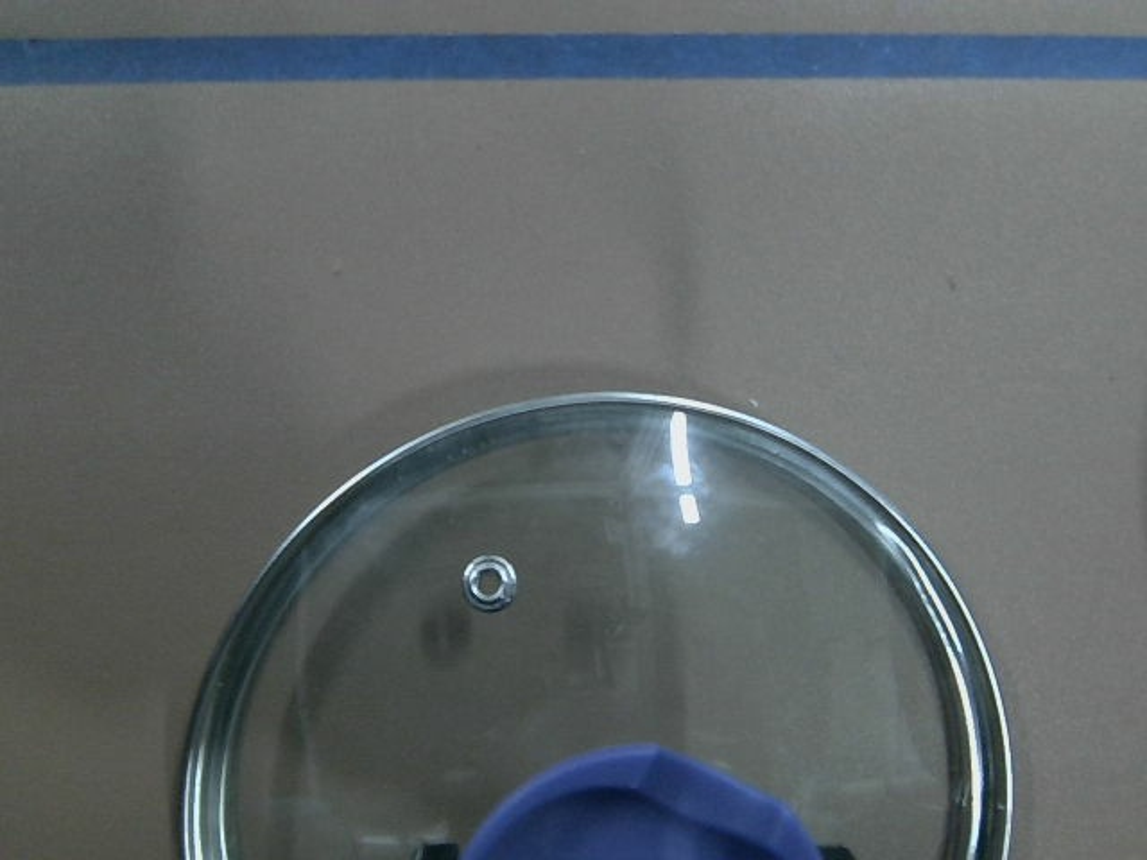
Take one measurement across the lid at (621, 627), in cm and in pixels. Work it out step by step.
Real size ≈ 16.4 cm
Edge pixels: (232, 627), (974, 627)
Apparent size = 974 − 232 = 742 px
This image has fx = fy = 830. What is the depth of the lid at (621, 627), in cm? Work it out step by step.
Depth = focal length × real size ÷ apparent size = 830 × 16.4 ÷ 742 = 18.3 cm
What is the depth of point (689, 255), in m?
0.18
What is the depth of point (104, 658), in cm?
17.9
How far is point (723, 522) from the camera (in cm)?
18.6
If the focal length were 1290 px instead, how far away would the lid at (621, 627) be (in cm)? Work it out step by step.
Depth = focal length × real size ÷ apparent size = 1290 × 16.4 ÷ 742 = 28.5 cm
